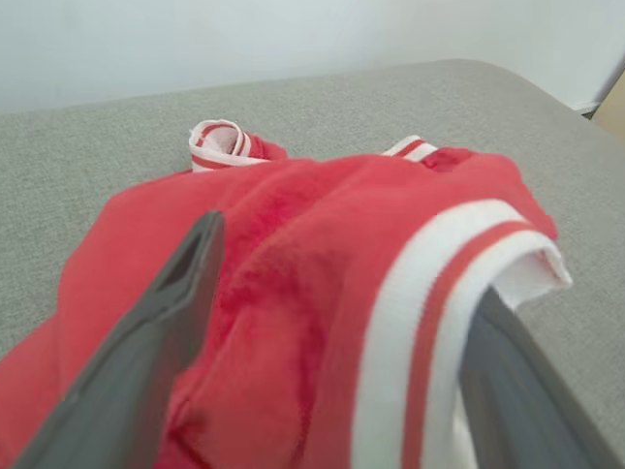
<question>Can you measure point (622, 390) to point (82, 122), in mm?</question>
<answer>367 millimeters</answer>
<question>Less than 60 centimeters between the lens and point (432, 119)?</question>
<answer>Yes</answer>
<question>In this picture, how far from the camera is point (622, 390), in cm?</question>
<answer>26.0 centimeters</answer>
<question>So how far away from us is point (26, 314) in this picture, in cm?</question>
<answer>19.4 centimeters</answer>
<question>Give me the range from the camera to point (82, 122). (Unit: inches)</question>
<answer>12.1 inches</answer>
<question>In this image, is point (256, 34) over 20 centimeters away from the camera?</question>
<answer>Yes</answer>
